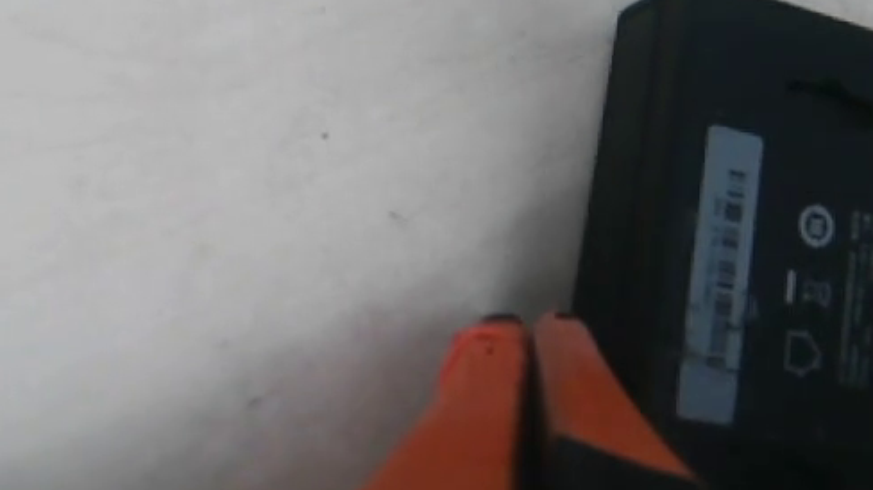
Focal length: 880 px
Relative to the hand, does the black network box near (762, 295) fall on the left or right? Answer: Right
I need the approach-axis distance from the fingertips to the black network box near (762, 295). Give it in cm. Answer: Roughly 0.9 centimeters
